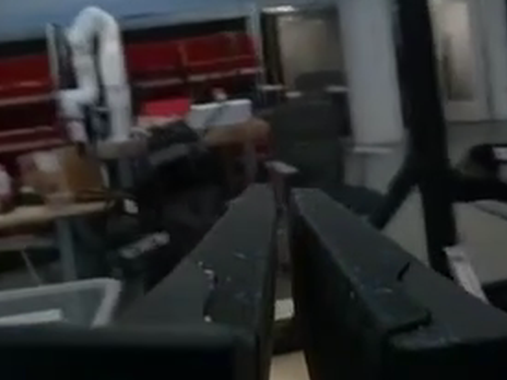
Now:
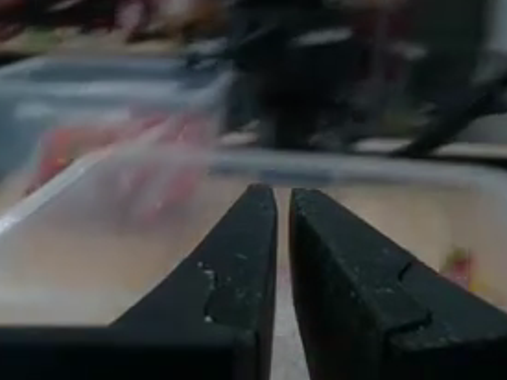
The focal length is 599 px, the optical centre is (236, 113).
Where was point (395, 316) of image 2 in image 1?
on the gripper
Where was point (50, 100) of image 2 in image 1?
out of view
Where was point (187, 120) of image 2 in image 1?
hidden
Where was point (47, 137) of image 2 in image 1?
out of view
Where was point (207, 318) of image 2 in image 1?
on the gripper
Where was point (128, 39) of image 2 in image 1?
out of view
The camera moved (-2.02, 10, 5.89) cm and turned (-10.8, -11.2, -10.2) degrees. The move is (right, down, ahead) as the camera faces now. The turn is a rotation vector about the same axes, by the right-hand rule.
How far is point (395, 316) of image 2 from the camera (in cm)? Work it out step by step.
Match in image 1: it moves with the camera, so can't triangulate
Depth: about 6.1 cm
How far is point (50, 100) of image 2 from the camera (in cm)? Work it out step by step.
Match in image 1: out of view, so can't triangulate
Depth: about 56.4 cm
